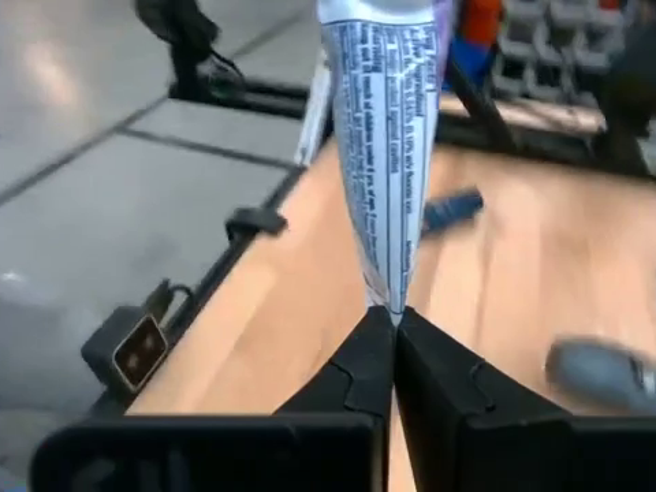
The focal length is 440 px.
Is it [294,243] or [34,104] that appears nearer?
[294,243]

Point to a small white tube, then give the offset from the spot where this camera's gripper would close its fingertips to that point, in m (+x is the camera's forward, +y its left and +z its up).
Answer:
(376,163), offset (-0.009, 0.004, 0.038)

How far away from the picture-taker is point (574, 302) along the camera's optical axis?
1.264 ft

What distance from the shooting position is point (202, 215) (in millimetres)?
1836

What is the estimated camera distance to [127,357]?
0.307m

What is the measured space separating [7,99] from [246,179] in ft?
5.809

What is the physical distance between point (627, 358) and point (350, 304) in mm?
211

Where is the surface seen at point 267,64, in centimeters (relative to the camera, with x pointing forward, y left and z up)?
(286.4, 38.9, 116.7)

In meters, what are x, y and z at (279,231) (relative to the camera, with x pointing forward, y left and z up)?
(0.462, 0.050, 0.015)

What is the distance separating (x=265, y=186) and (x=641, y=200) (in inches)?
64.23

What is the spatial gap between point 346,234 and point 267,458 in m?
0.427

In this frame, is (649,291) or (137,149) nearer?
(649,291)

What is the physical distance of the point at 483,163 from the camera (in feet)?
1.838

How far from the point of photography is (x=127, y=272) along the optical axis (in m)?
1.590

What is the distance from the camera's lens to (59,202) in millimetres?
1907

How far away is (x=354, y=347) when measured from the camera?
0.261ft

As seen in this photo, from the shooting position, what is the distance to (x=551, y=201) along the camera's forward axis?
0.498 metres

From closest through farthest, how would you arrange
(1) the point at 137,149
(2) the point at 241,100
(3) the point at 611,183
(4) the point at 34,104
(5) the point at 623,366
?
(5) the point at 623,366, (3) the point at 611,183, (2) the point at 241,100, (1) the point at 137,149, (4) the point at 34,104
